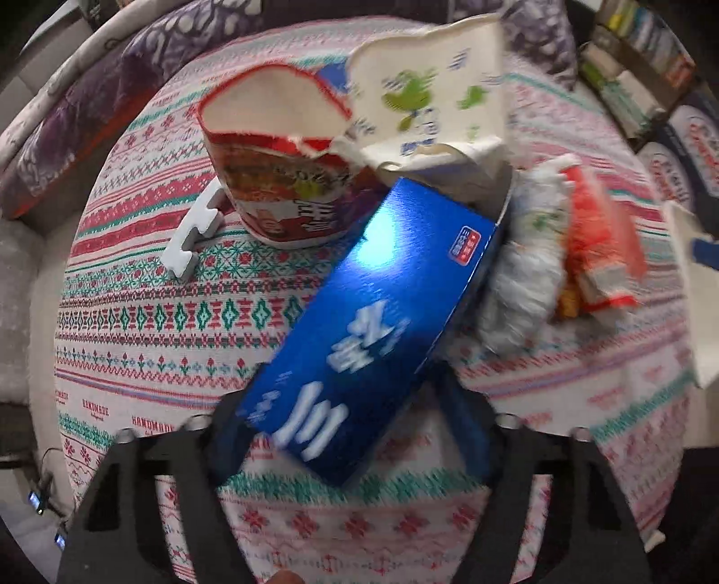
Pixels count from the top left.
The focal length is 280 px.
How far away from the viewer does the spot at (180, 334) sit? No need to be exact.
14 cm
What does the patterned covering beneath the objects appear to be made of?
Fabric
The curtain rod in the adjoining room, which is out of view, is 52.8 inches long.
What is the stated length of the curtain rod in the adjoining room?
The curtain rod is stated to be 52.8 inches long.
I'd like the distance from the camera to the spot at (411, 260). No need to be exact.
9 cm
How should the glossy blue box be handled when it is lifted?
It should be gripped gently by its opposite long sides so that it is not crushed.
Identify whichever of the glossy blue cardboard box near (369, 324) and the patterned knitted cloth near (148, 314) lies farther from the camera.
the patterned knitted cloth
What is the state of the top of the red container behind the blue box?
Open
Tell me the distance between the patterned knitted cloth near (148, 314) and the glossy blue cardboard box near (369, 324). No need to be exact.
15 cm
